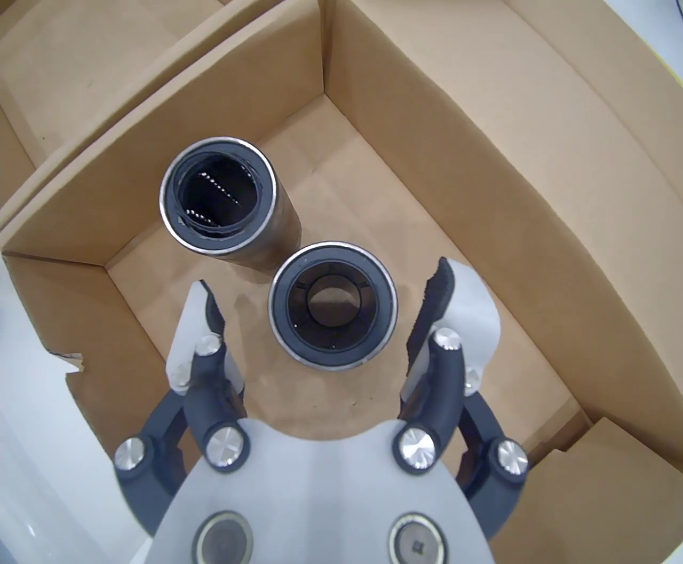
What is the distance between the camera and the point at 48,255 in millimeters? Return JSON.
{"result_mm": 139}
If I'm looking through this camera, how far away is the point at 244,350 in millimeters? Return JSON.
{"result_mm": 170}
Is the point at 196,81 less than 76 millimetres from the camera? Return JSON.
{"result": false}
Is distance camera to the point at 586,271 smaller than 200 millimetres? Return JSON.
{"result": true}
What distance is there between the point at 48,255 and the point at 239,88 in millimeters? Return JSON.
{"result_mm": 145}
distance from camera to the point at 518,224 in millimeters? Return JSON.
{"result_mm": 122}
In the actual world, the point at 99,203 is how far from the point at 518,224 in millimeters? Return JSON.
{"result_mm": 223}
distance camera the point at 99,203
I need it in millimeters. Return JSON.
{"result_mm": 138}
